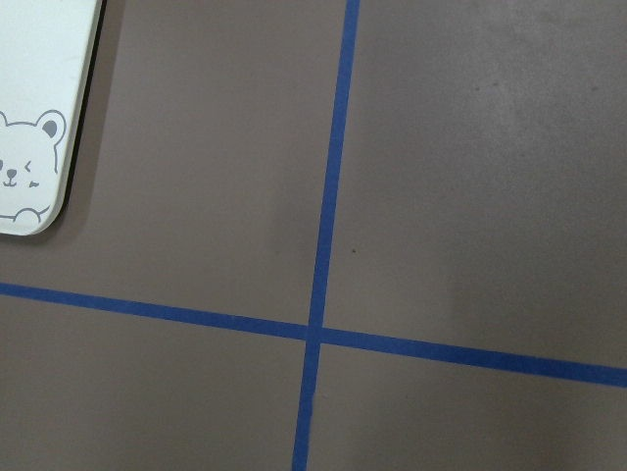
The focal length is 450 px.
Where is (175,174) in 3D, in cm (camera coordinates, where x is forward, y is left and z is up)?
(35.1, 10.8, 4.6)

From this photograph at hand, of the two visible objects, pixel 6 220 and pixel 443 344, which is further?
pixel 6 220

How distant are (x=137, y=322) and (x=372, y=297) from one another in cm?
18.1

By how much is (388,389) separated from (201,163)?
21.0 centimetres

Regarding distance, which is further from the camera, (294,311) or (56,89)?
(56,89)

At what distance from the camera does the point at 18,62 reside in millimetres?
420

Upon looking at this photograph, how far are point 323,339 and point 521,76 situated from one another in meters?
0.209

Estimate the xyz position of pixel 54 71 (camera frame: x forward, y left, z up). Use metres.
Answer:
(0.403, 0.232, 0.145)

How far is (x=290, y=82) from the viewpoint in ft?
1.090

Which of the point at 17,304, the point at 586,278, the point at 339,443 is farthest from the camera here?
the point at 17,304

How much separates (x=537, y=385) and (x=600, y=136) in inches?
5.86

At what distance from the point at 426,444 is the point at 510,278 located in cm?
11.1

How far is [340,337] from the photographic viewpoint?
0.295 m

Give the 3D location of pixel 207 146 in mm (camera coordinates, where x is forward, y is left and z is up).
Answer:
(346, 82, 67)

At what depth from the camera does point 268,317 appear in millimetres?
311

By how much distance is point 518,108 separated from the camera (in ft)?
0.923

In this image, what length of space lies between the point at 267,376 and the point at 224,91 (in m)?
0.213

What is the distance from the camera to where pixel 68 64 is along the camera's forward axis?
399mm

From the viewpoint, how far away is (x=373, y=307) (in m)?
0.291

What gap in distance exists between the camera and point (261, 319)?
0.313 m

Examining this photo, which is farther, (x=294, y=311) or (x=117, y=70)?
(x=117, y=70)

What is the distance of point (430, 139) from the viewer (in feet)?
0.969

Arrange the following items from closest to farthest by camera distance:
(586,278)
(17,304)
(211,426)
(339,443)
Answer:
1. (586,278)
2. (339,443)
3. (211,426)
4. (17,304)
